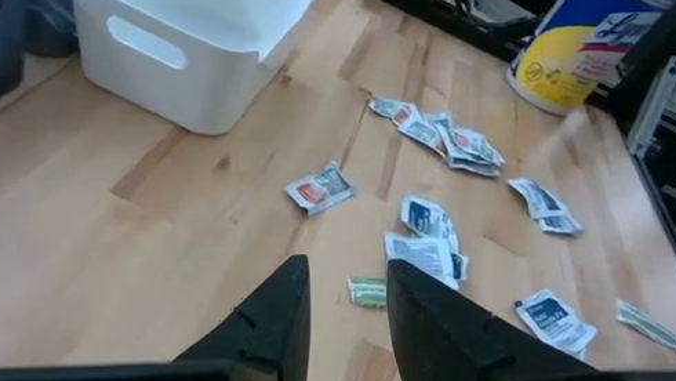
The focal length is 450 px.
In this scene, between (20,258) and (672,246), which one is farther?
(672,246)

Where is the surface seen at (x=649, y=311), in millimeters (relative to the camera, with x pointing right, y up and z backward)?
(281, -109, -415)

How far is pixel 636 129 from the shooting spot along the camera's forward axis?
67.9cm

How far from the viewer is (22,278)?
232 millimetres

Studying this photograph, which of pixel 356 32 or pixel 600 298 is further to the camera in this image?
pixel 356 32

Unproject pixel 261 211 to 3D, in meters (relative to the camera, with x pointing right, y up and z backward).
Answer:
(-0.057, -0.016, -0.326)

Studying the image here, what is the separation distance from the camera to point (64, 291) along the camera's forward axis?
235 mm

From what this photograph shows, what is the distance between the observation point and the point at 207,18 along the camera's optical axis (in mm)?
478

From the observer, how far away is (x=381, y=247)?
13.57 inches

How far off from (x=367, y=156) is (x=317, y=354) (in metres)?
0.201

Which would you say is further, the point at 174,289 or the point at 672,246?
the point at 672,246

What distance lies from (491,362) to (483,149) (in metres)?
0.454

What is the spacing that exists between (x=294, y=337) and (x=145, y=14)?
0.288m

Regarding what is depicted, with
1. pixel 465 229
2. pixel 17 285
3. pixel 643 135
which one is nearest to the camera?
pixel 17 285

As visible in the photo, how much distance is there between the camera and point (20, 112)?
30.4cm

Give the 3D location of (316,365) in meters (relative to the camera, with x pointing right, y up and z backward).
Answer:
(-0.013, -0.104, -0.263)

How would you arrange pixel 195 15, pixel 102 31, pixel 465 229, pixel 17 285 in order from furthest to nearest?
1. pixel 195 15
2. pixel 465 229
3. pixel 102 31
4. pixel 17 285

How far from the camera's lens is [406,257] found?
0.342 m

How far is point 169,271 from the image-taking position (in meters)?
0.267

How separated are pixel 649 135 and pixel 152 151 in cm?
68.7

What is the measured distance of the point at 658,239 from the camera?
1.673 ft

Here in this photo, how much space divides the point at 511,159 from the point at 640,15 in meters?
0.254

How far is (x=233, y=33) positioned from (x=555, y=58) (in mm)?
423
